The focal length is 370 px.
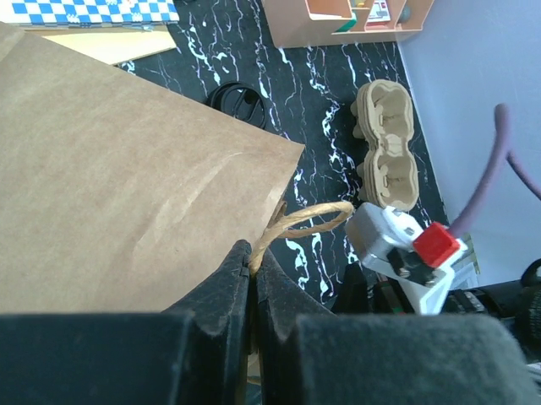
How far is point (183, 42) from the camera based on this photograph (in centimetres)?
48.3

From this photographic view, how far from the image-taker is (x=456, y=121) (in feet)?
2.393

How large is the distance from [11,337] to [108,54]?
46.5cm

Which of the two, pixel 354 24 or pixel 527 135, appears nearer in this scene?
pixel 354 24

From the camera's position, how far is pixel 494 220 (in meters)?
0.734

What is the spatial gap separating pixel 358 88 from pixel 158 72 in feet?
1.179

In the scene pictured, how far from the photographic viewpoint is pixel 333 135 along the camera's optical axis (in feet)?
2.014

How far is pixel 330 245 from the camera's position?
0.589 meters

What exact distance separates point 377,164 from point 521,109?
0.938 ft

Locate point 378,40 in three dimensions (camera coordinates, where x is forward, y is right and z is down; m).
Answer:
(0.678, 0.198, -0.299)

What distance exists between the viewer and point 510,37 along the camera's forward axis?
24.21 inches

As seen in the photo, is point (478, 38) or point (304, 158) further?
point (478, 38)

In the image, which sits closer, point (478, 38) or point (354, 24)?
point (354, 24)

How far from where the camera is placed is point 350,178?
624 millimetres

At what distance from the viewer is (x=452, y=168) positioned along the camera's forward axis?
2.506 ft

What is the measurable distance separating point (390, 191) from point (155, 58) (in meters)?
0.432

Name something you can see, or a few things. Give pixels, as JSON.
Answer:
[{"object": "black ring-shaped lid", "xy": [240, 96]}]

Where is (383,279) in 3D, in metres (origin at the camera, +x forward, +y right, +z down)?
(0.264, 0.081, 0.056)
